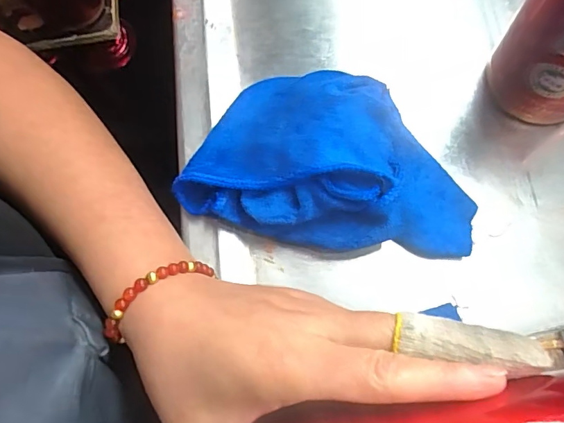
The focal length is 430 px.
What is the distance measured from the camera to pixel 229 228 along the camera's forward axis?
0.28 m

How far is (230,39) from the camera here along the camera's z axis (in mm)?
322

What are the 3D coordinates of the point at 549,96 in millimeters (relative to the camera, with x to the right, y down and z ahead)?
(165, -71, 254)

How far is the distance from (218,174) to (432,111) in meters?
0.43

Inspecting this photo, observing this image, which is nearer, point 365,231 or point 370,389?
point 370,389

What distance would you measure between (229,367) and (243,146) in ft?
0.46

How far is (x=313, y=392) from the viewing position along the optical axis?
167 mm

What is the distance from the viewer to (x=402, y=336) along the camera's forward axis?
173mm

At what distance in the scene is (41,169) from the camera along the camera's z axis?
252mm

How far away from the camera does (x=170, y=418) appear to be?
187 millimetres

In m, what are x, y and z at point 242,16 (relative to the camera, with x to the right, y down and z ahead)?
(-0.030, -0.148, 0.331)

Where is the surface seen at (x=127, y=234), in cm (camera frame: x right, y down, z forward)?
(-8.0, 1.2, 22.9)

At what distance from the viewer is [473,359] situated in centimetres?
16.7

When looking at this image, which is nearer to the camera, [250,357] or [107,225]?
[250,357]

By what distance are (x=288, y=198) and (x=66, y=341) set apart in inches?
5.10

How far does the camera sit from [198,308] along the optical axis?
198mm

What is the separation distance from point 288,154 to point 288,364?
122 millimetres

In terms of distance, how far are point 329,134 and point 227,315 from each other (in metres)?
0.11

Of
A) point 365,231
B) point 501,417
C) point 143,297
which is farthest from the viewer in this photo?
point 365,231

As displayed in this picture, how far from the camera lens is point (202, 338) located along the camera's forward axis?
0.612ft

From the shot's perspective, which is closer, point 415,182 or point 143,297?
point 143,297

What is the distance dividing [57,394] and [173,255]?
0.252 feet

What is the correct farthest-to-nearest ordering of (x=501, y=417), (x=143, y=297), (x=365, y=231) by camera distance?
(x=365, y=231) → (x=143, y=297) → (x=501, y=417)
